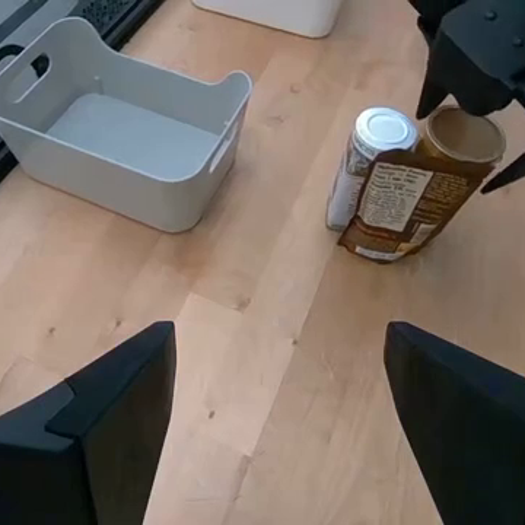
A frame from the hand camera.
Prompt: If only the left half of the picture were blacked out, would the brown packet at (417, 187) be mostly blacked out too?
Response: No

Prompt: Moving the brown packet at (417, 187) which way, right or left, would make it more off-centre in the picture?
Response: Right

